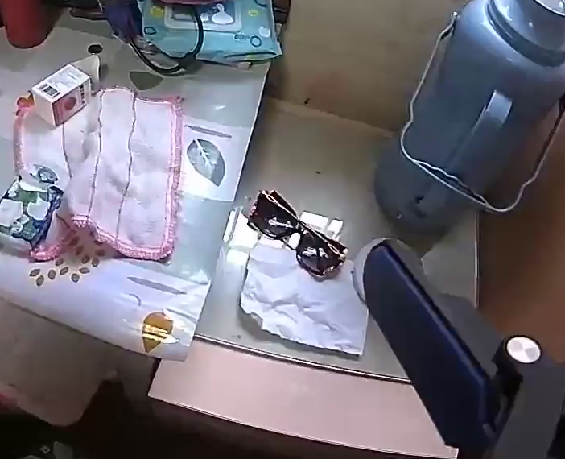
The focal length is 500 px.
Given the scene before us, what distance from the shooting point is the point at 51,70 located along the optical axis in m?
0.55

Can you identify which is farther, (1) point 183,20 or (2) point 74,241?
(1) point 183,20

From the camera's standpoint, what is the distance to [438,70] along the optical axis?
530 mm

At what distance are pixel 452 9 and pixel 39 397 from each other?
2.447ft

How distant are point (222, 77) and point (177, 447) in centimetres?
83.6

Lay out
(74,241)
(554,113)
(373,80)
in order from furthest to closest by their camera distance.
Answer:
(373,80)
(554,113)
(74,241)

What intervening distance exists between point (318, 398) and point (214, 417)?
0.405ft

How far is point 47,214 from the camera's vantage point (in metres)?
0.44

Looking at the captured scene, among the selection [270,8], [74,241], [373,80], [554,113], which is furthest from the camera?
[373,80]

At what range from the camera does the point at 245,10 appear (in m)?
0.58

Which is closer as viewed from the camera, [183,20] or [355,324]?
[183,20]

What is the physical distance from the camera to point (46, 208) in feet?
1.44

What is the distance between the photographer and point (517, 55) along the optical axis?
1.444 feet

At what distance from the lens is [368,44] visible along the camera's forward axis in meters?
0.69

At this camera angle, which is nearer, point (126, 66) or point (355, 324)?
point (126, 66)

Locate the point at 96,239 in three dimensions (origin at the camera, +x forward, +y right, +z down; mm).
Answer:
(437, -169, 13)

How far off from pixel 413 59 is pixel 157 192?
0.44 meters

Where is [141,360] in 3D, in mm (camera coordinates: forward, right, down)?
(577, -162, 164)

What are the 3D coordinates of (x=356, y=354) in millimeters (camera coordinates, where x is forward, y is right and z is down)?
(611, 97, 158)

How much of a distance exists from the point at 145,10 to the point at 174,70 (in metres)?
0.09

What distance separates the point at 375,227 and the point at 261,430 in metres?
0.31

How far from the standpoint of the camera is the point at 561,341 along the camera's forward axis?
476 mm

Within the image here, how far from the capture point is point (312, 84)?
778mm
